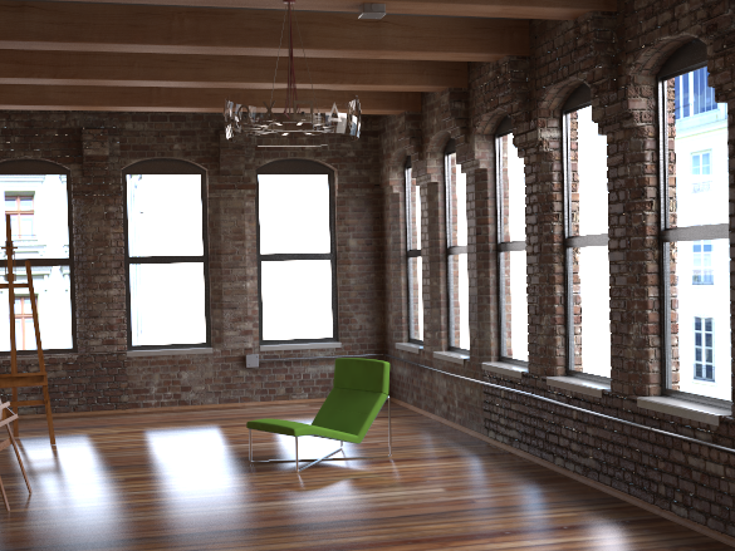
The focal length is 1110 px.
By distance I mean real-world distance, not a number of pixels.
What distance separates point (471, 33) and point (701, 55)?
2299mm

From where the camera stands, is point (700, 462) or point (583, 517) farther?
point (583, 517)

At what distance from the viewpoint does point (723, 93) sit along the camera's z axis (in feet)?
19.5

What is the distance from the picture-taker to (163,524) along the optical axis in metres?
6.84

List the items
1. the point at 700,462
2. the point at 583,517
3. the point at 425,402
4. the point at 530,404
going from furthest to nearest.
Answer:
the point at 425,402 → the point at 530,404 → the point at 583,517 → the point at 700,462

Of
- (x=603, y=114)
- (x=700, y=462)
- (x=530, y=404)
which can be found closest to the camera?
(x=700, y=462)

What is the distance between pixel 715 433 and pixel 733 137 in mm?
1621

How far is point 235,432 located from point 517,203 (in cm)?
354

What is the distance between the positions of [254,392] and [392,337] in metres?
1.71

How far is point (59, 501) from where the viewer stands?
7.64 m

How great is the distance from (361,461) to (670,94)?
12.5 feet

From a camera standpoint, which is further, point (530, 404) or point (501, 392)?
point (501, 392)

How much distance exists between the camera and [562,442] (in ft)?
26.6

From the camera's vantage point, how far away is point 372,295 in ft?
43.1

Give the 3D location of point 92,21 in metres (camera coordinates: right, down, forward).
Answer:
(-1.87, -1.73, 7.70)

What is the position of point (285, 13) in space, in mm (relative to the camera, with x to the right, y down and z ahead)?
(-579, -1868, 8007)

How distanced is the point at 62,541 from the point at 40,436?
4579mm

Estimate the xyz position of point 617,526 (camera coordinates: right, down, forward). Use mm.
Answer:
(1456, 1463, 6398)

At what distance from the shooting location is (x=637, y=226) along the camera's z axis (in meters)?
6.99

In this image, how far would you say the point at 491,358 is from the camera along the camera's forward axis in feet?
32.2

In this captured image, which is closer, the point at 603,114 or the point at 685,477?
the point at 685,477

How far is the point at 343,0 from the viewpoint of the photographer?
21.7 feet

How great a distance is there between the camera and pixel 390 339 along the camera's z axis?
42.5ft
